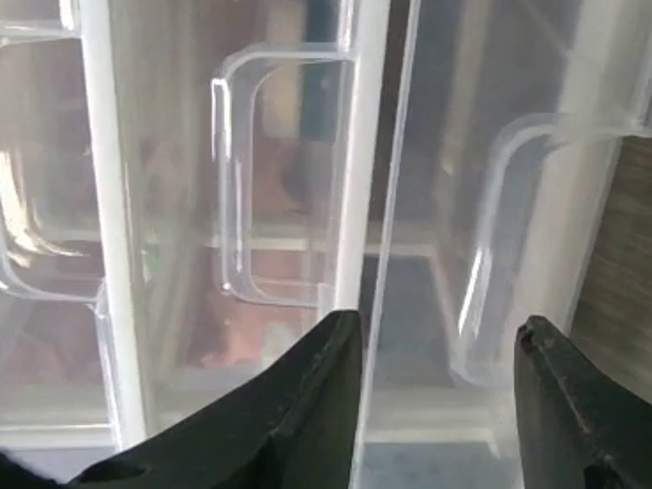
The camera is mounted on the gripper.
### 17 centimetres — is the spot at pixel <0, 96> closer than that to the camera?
Nope.

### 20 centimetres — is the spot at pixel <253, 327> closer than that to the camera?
Nope.

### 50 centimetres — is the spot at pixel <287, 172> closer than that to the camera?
Yep.

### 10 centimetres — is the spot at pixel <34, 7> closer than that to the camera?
Nope.

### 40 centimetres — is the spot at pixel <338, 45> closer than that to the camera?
Yep.

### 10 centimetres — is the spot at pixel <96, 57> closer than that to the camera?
Nope.

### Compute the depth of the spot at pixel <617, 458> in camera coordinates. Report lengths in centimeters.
7.4 centimetres.

